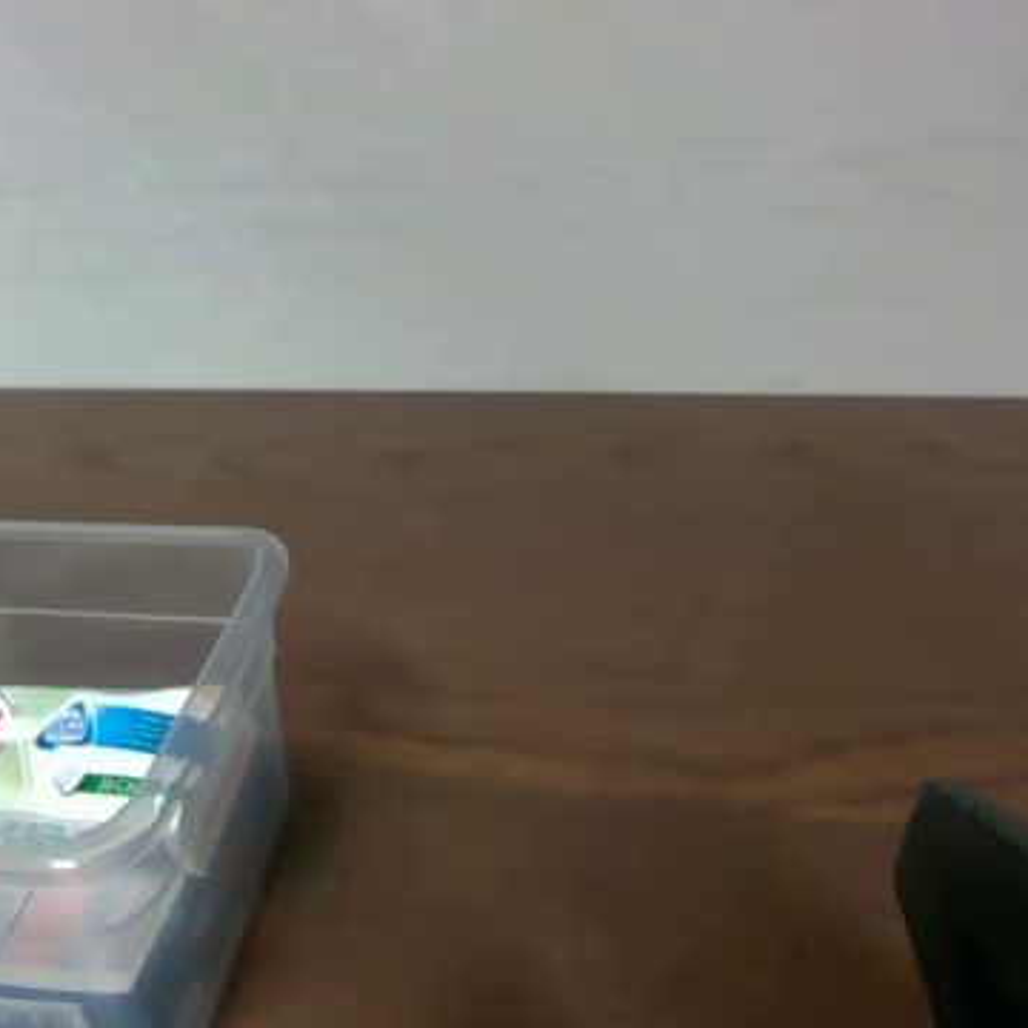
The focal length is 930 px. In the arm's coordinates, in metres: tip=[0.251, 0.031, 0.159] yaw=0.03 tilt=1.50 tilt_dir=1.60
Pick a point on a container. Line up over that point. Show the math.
Container: at (235, 618)
Going straight down, the gripper lands: below the picture
Offset right in the picture ≈ -0.066 m
Offset up in the picture ≈ 0.147 m
Picture right, in the arm's axes = (cos(yaw), sin(yaw)) = (cos(0.03), sin(0.03)) = (1.000, 0.030)
Picture up, in the arm's axes = (-sin(yaw), cos(yaw)) = (-0.030, 1.000)
Move = offset right · picture right + offset up · picture up = -0.066 · (1.000, 0.030) + 0.147 · (-0.030, 1.000) = (-0.070, 0.145) m
Target = tip + move = (0.251, 0.031) + (-0.070, 0.145) = (0.181, 0.176) m
Distance to move = √((-0.070)² + 0.145²) = 0.161 m
Lined up to begin with (within 0.02 m)? 0.161 ≥ 0.02, so no
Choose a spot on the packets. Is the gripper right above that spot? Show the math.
Packets: at (24, 749)
Going straight down, the gripper lands: below the picture
Offset right in the picture ≈ -0.134 m
Offset up in the picture ≈ 0.137 m
Picture right, in the arm's axes = (cos(yaw), sin(yaw)) = (cos(0.03), sin(0.03)) = (1.000, 0.030)
Picture up, in the arm's axes = (-sin(yaw), cos(yaw)) = (-0.030, 1.000)
Move = offset right · picture right + offset up · picture up = -0.134 · (1.000, 0.030) + 0.137 · (-0.030, 1.000) = (-0.138, 0.133) m
Target = tip + move = (0.251, 0.031) + (-0.138, 0.133) = (0.113, 0.164) m
Distance to move = √((-0.138)² + 0.133²) = 0.192 m
Lined up (within 0.02 m)? 0.192 ≥ 0.02, so no
